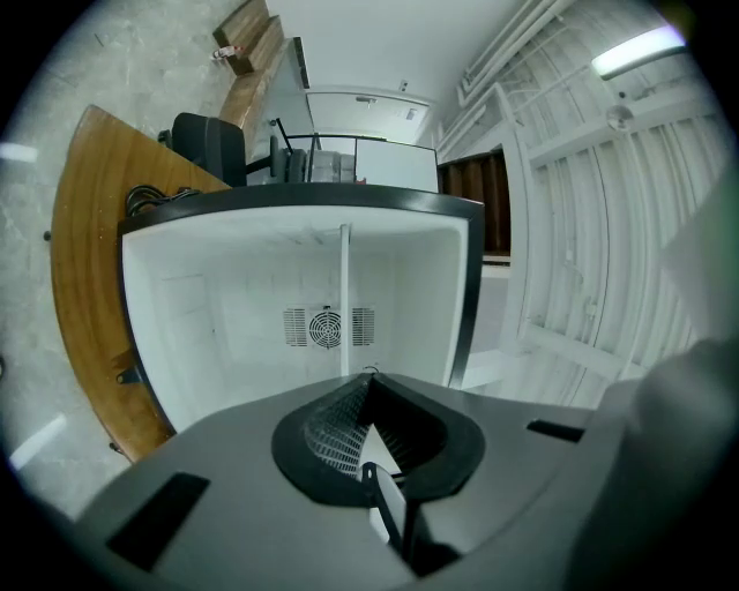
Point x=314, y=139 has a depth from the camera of 140.1 centimetres.
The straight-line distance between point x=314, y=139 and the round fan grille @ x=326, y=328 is 202.8 centimetres.
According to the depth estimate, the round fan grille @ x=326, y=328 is 34.5 centimetres from the camera.
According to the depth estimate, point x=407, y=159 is 145.6 centimetres from the camera.
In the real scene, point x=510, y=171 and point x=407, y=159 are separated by 102.1 centimetres, point to point.
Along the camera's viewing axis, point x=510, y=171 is 117.9 centimetres out.
